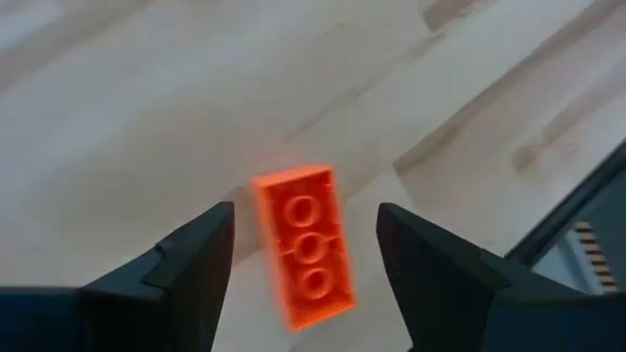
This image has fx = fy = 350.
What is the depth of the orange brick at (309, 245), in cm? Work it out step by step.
Actual span ≈ 3.2 cm
Edge pixels: (270, 255), (344, 237)
Span in the image = sqrt((344 - 270)^2 + (255 - 237)^2) = 76 px
Distance from the camera = focal length * actual span / span in the image = 350 * 3.2 / 76 = 14.7 cm
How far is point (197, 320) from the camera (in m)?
0.072
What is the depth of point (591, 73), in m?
0.222
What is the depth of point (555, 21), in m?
0.209
